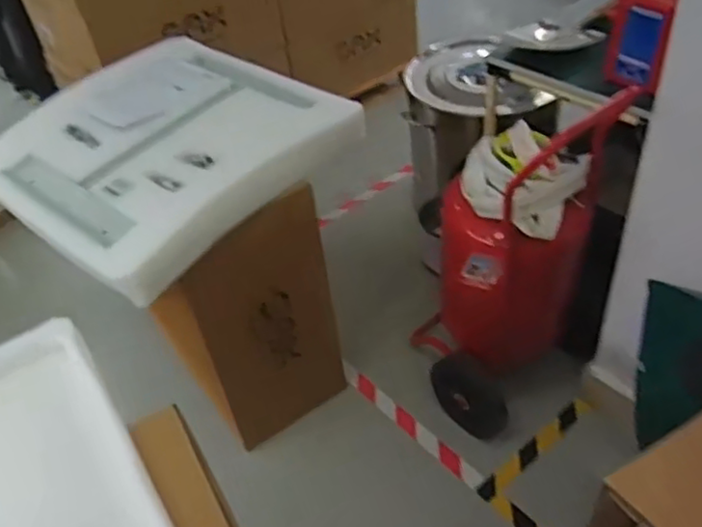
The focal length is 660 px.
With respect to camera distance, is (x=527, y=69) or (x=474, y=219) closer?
(x=474, y=219)

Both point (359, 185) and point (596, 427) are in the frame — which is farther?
point (359, 185)

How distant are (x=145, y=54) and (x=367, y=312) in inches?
42.66

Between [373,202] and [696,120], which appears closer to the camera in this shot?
[696,120]

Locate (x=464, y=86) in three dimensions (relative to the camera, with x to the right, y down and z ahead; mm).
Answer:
(426, -666, 2483)

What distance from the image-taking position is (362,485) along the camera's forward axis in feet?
5.704

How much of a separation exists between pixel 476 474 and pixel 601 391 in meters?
0.422

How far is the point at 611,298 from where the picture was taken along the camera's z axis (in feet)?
5.589

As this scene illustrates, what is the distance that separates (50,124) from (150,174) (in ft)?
1.317

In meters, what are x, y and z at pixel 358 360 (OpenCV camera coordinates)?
(0.025, 0.329, 2.240)

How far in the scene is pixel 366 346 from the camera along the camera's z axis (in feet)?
7.398

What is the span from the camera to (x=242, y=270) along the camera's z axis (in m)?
1.512

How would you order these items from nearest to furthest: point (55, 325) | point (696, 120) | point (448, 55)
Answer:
point (55, 325) → point (696, 120) → point (448, 55)

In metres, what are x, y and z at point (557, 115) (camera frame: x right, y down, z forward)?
(0.778, -0.557, 2.481)

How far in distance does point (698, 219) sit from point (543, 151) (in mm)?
335

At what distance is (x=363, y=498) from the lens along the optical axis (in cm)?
172.0

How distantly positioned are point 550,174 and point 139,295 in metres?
0.890

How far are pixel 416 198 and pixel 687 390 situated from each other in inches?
58.78

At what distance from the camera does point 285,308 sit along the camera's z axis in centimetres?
164.0

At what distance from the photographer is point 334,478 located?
177.6 centimetres

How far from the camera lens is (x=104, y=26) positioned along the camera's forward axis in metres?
2.394

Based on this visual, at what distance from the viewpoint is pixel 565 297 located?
170.8 cm

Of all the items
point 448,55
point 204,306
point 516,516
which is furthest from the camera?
point 448,55
